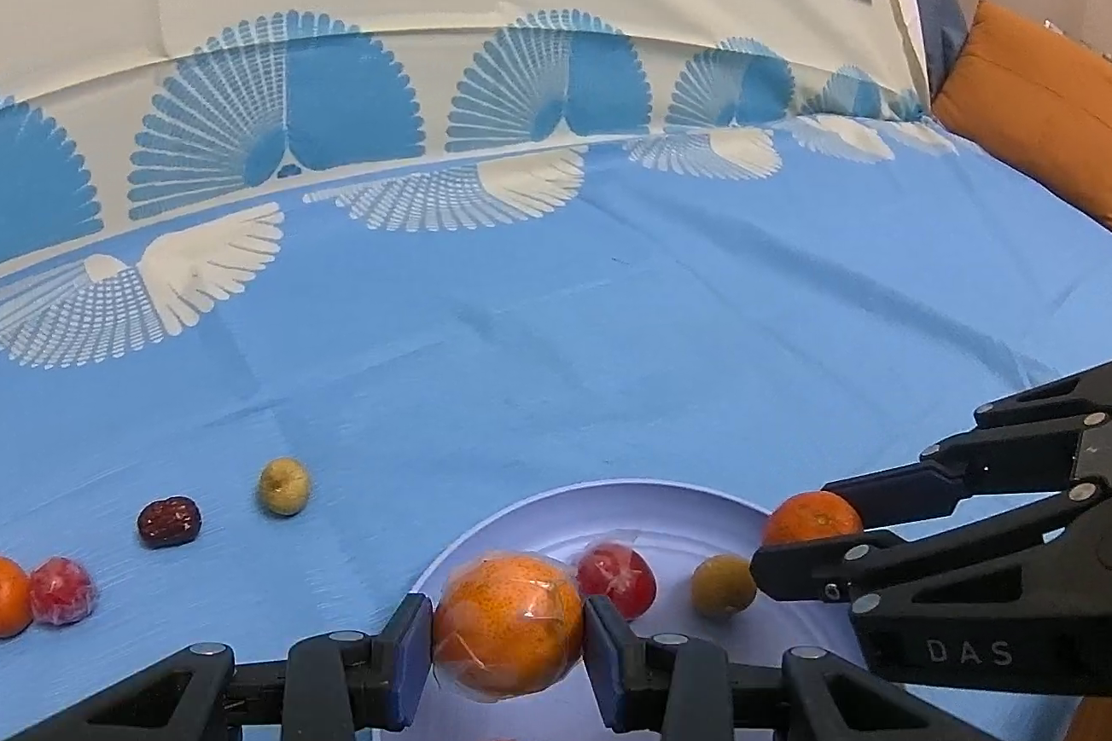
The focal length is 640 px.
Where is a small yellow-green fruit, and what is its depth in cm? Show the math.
Location: (285, 483)
Endpoints: (279, 515), (289, 458)
Span in pixels = sqrt((289 - 279)^2 + (515 - 458)^2) = 58 px
Physical span: about 2.7 cm
Depth = focal length * physical span / span in pixels = 640 * 2.7 / 58 = 29.8 cm
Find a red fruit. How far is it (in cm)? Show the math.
Location: (617, 572)
Endpoints: (581, 558), (655, 599)
Span in pixels = sqrt((655 - 581)^2 + (599 - 558)^2) = 85 px
Physical span: about 3.3 cm
Depth = focal length * physical span / span in pixels = 640 * 3.3 / 85 = 24.8 cm
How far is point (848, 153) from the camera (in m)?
0.70
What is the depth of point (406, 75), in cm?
50.1
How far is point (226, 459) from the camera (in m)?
0.31
